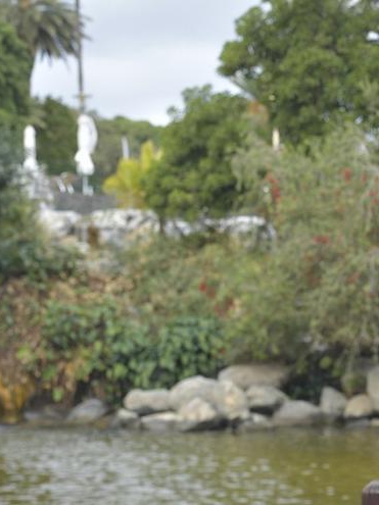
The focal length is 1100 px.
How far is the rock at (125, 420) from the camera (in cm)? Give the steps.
Opposite edges: (112, 419), (140, 418)
Actual size: about 33.9 cm
Apparent size = sqrt((140 - 112)^2 + (419 - 418)^2) = 28 px
Depth = focal length * actual size / apparent size = 1100 * 33.9 / 28 = 1331.8 cm
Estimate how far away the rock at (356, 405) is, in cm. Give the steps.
Opposite edges: (343, 410), (373, 410)
Actual size: about 35.7 cm
Apparent size = 373 - 343 = 30 px
Depth = focal length * actual size / apparent size = 1100 * 35.7 / 30 = 1309.0 cm
